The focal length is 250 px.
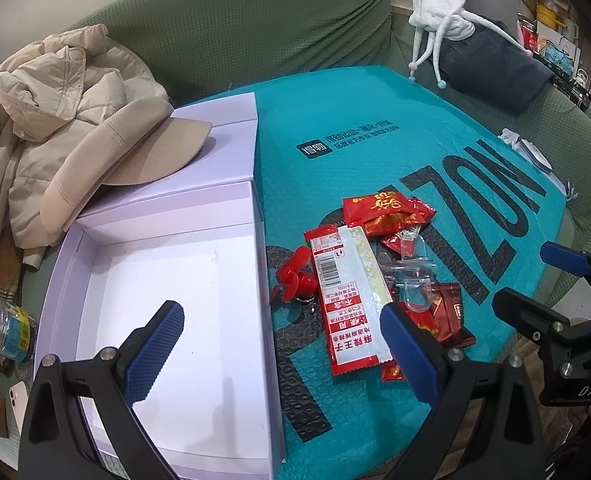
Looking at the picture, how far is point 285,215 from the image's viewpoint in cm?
25.6

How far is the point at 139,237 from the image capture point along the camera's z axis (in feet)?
0.77

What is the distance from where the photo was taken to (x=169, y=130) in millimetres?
229

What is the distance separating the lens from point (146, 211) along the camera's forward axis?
209mm

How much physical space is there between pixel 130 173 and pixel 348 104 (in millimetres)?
383

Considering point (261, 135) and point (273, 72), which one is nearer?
point (261, 135)

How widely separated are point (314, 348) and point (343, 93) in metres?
0.47

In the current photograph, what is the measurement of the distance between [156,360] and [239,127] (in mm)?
339

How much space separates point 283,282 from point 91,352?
0.704 feet

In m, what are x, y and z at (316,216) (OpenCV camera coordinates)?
(0.022, -0.024, 0.254)

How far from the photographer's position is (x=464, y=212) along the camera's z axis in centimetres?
25.3

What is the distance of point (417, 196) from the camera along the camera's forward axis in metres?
0.27

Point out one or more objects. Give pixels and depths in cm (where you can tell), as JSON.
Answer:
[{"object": "small red toy fan", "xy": [294, 278], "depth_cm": 18.7}, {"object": "beige cap", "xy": [131, 160], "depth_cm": 20.2}, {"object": "teal mailer bag", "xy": [370, 133], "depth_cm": 34.5}, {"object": "long red-and-white snack packet", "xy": [346, 296], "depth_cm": 18.5}, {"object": "beige jacket", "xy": [48, 105]}, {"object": "red candy wrapper", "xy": [382, 209], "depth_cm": 23.2}]

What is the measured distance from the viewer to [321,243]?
0.23 metres

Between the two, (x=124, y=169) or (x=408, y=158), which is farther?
(x=408, y=158)

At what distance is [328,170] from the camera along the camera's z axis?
0.29 metres

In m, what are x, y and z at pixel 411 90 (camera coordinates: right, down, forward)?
(0.276, -0.344, 0.448)

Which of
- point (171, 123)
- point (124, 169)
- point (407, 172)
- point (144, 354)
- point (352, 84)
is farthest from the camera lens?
point (352, 84)
